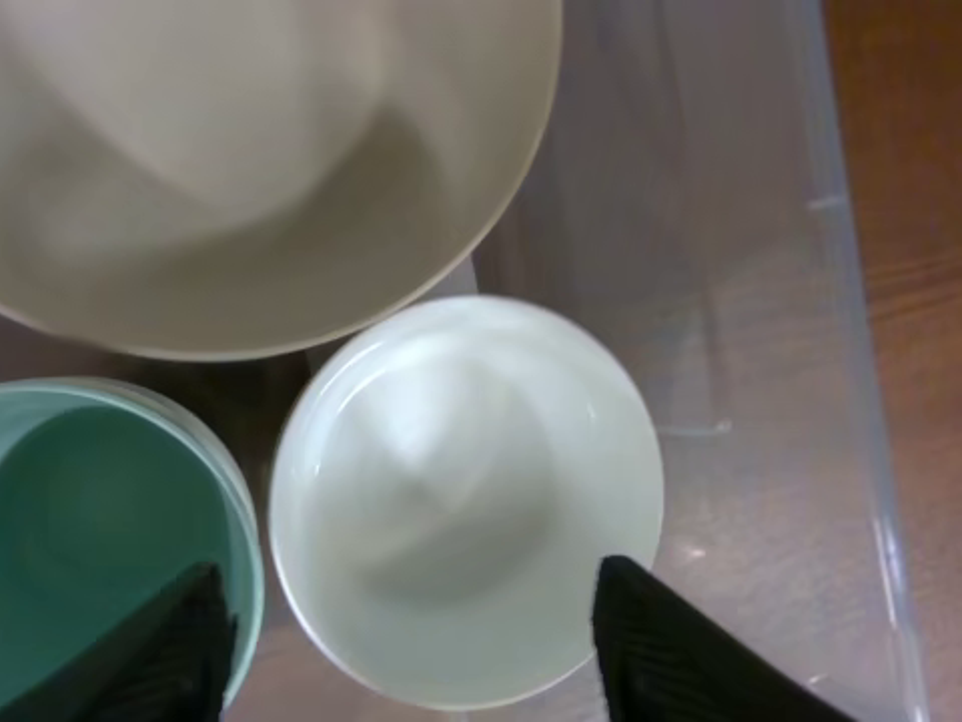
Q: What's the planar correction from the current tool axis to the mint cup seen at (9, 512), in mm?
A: left: 110 / down: 41
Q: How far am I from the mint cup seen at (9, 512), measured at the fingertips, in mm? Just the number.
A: 136
